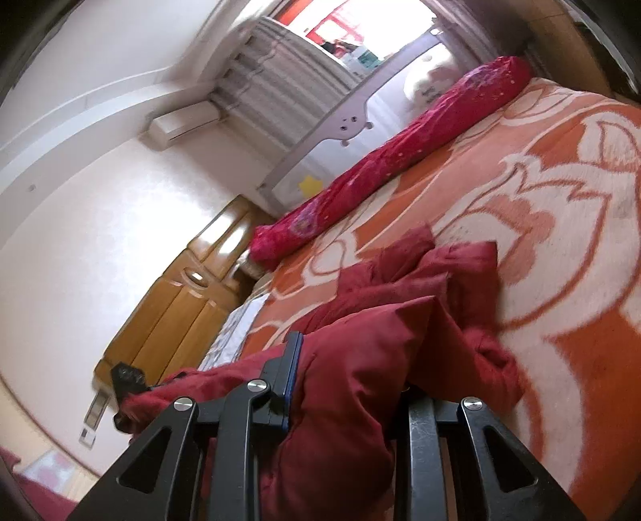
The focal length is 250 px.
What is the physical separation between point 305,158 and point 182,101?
1470 mm

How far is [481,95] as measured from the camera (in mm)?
609

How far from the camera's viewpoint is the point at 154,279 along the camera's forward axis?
1277 millimetres

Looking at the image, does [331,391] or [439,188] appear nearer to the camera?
[331,391]

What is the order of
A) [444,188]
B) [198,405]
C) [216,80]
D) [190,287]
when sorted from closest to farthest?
[198,405] < [444,188] < [190,287] < [216,80]

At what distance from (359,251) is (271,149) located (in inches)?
83.95

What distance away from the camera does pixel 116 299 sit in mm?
1067

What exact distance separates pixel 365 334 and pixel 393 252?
1.338 feet

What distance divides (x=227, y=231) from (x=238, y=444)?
186.1 centimetres

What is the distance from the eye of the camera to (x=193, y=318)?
1.303m

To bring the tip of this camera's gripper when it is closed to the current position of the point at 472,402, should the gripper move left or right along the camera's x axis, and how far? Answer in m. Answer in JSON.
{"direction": "right", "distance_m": 0.049}

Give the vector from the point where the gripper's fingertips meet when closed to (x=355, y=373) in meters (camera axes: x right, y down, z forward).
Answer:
(0.009, -0.004, -0.052)

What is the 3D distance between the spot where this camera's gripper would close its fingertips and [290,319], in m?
0.696

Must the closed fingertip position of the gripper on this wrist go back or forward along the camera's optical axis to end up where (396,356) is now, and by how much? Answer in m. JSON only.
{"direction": "back", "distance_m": 0.050}

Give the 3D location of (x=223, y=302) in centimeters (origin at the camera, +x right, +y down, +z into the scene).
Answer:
(-64.0, 17.5, 146.1)

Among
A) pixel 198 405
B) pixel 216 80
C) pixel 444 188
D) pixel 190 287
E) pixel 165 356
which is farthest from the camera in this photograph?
pixel 216 80

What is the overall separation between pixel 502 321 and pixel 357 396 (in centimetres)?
28.3

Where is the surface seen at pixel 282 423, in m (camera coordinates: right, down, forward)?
(-0.013, 0.047, 0.067)

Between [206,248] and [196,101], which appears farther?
[196,101]

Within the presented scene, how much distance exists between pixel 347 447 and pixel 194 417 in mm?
50

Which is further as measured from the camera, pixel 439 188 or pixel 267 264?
pixel 267 264

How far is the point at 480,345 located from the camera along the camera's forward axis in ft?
0.714

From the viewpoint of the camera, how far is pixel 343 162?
1598 millimetres

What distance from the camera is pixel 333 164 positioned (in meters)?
1.635

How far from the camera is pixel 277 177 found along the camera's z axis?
183.5cm

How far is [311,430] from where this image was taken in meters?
0.070

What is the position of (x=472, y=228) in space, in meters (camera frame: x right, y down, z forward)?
(0.285, -0.090, 0.411)
